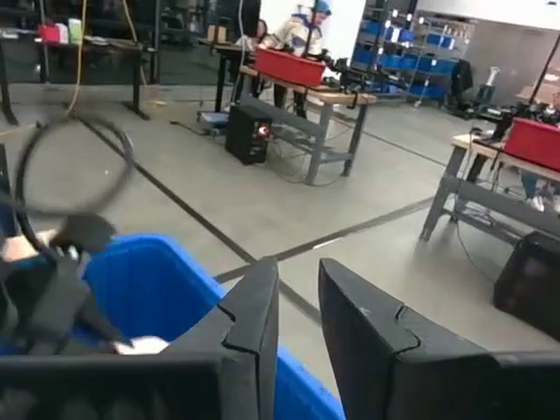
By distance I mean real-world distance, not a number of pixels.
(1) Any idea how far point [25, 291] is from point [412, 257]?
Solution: Point [25, 291] and point [412, 257] are 2.80 metres apart.
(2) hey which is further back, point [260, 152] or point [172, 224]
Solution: Of the pair point [260, 152] and point [172, 224], the one farther out is point [260, 152].
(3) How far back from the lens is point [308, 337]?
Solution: The z-distance from the camera to point [308, 337] is 1.91 metres.
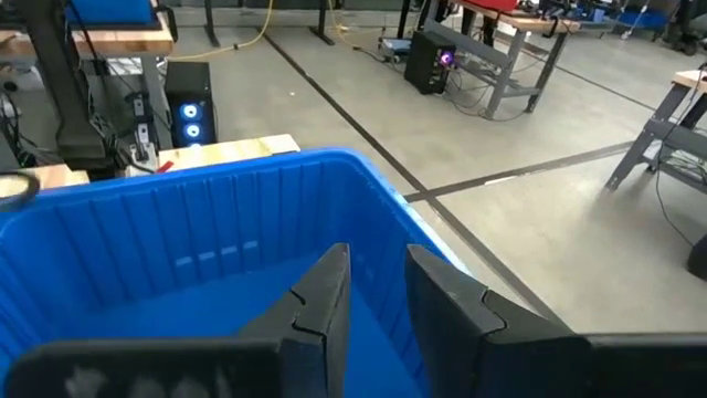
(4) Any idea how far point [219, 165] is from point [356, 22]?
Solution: Point [219, 165] and point [356, 22] are 5.40 metres apart.
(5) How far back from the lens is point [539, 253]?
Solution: The z-distance from the camera to point [539, 253] is 2.00 metres.
